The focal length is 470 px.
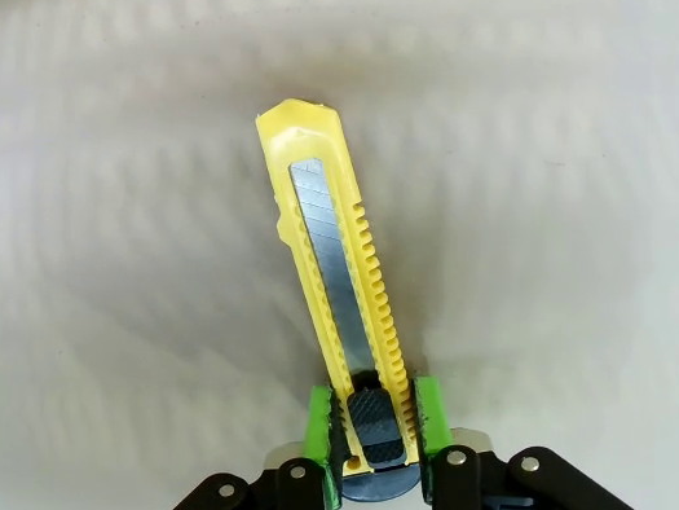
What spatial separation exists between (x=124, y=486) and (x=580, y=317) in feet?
0.648

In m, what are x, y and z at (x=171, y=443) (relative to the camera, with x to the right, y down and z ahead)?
(-0.066, 0.073, 0.164)

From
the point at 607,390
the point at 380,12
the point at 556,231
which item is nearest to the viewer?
the point at 380,12

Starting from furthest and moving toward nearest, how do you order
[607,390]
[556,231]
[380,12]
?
[607,390]
[556,231]
[380,12]

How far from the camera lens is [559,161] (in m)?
0.129

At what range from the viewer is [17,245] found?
0.454ft

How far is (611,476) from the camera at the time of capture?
17.4 cm

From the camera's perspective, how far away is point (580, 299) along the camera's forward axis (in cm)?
14.4

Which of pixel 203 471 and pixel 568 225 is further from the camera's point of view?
pixel 203 471

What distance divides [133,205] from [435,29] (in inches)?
4.03

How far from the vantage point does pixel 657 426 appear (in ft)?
0.541

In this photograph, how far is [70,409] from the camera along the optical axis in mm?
161

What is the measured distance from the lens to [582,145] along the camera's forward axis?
0.419 feet

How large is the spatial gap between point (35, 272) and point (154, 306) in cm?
4.8

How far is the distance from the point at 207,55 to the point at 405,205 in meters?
0.071

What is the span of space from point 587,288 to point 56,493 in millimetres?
250

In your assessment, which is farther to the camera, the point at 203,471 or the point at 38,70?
the point at 203,471

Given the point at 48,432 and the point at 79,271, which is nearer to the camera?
the point at 79,271

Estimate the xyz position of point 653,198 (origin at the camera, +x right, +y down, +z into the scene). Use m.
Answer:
(0.106, -0.020, 0.133)

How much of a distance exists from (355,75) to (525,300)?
0.088m

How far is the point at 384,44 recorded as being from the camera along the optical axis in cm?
12.0

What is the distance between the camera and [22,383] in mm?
158

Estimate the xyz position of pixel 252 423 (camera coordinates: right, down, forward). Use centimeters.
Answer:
(-3.2, 6.1, 16.0)
